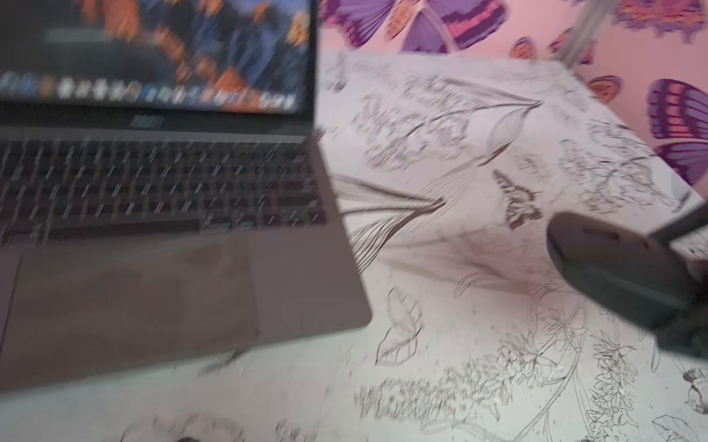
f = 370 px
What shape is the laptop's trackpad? A rectangle with rounded corners
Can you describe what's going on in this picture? A dark grey laptop sits on a white surface covered in black line drawings of plants and butterflies. Behind it is a pink area decorated with purple and orange butterflies. A dark, blurry rounded object pokes in from the right side.
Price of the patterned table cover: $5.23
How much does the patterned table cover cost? The patterned table cover costs $5.23.
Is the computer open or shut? Open, with its screen on
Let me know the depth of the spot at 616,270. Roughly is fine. 163 mm.
